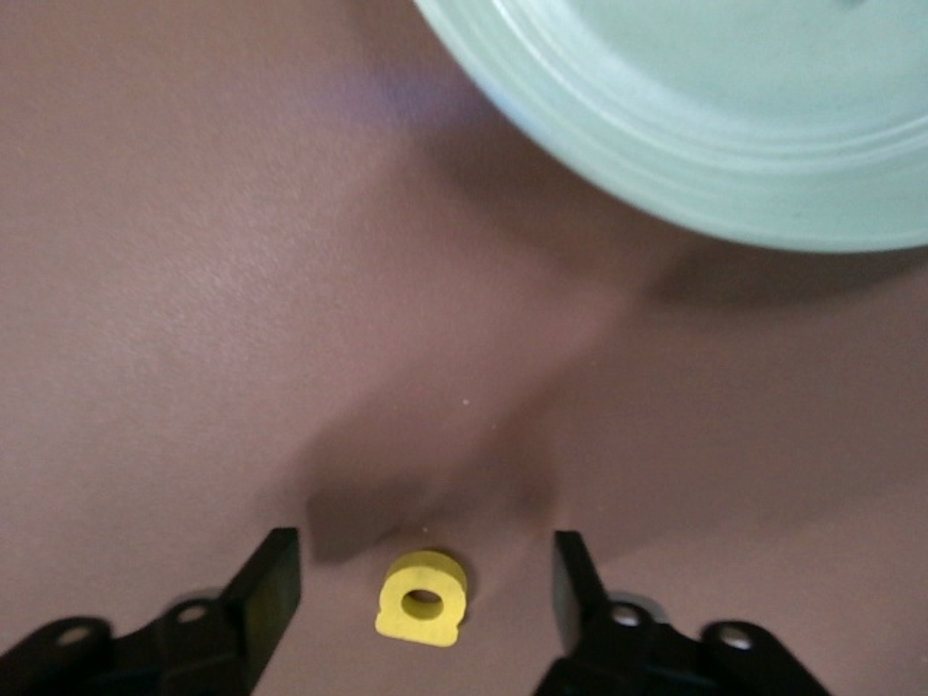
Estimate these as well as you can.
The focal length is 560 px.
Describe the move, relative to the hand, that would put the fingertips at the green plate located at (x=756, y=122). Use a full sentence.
The fingertips will meet the green plate located at (x=756, y=122) after a gripper-frame move of 7.6 centimeters right, 11.5 centimeters up and 2.6 centimeters back.
